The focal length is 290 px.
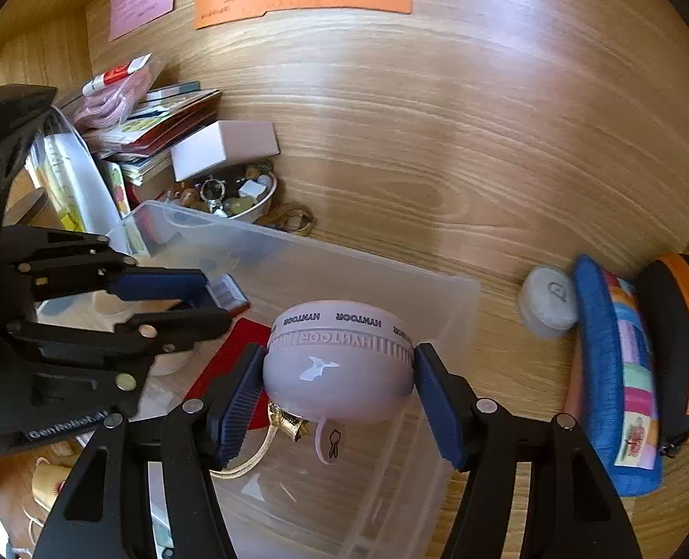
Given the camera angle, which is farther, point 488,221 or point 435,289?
point 488,221

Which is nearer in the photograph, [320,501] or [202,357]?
[320,501]

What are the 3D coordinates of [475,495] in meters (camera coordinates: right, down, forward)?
(0.028, 0.046, 0.043)

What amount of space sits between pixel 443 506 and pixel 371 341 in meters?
0.129

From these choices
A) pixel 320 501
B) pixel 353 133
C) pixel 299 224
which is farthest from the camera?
pixel 299 224

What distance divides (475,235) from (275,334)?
205 millimetres

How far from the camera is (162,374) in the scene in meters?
0.167

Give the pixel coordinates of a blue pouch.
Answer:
(617, 374)

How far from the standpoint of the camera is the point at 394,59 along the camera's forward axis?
0.163m

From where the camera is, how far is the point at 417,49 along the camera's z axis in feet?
0.496

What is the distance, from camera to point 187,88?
20.9 centimetres

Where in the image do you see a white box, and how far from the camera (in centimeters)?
(224,148), 18.7 centimeters

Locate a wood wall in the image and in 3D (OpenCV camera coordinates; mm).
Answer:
(435, 132), at (71, -113, 193)

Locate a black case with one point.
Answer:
(678, 341)

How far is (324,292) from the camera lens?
0.606 feet

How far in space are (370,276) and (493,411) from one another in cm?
10.4

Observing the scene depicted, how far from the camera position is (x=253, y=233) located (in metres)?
0.171

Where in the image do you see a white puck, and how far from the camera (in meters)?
(547, 302), 0.199 meters

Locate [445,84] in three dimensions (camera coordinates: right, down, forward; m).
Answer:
(0.074, -0.141, 0.164)

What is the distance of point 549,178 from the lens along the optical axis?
0.175 metres

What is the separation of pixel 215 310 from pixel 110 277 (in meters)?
0.060

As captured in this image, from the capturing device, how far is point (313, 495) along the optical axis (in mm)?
130
